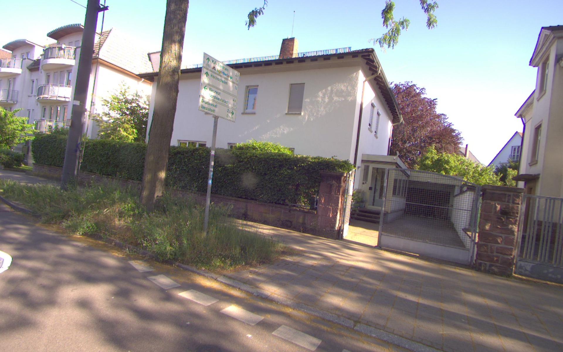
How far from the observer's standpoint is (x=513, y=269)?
20.1 ft

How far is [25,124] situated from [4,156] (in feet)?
18.3

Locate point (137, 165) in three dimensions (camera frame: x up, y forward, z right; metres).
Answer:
(0.71, 11.80, -5.93)

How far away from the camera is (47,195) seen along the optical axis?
7.55 m

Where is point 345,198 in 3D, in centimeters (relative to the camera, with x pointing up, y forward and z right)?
(-39, 793, 172)

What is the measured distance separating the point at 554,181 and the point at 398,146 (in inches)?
1251

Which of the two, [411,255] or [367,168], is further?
[367,168]

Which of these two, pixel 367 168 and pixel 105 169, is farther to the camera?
pixel 367 168

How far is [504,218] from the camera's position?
20.0 feet

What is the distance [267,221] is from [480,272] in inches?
214

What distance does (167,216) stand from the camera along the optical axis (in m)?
6.47

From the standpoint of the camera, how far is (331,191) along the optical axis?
791cm

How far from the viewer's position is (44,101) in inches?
942

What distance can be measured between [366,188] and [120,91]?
21508mm

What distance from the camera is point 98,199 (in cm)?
660

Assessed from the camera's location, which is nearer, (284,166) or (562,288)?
(562,288)

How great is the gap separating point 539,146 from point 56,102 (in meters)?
33.3

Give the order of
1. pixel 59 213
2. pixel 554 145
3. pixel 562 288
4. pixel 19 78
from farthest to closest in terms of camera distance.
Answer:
pixel 19 78 → pixel 554 145 → pixel 59 213 → pixel 562 288

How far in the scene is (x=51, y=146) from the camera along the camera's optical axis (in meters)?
15.1

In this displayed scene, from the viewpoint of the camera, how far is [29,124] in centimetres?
2709

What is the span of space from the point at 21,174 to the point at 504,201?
22.9m

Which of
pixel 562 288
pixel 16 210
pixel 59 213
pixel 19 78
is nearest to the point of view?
pixel 562 288

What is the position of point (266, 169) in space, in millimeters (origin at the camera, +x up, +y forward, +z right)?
(435, 8938, -494)
